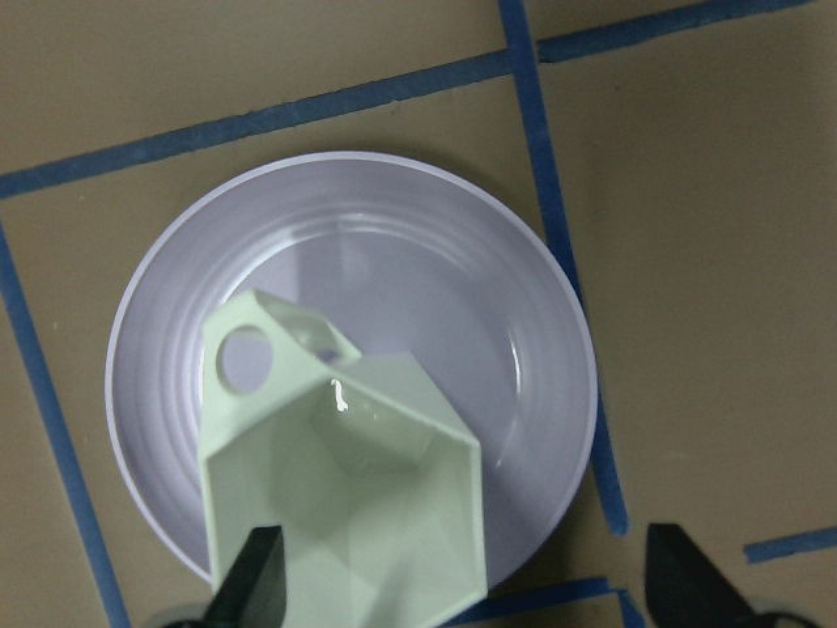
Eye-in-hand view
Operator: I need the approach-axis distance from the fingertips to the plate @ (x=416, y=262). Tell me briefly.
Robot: 10.4 cm.
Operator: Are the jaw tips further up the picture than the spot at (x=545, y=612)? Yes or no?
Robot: Yes.
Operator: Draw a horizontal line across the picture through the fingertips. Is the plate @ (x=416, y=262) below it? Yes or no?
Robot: No.
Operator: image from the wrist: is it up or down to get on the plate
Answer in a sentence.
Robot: Move up in the image.
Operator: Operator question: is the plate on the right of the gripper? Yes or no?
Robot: No.
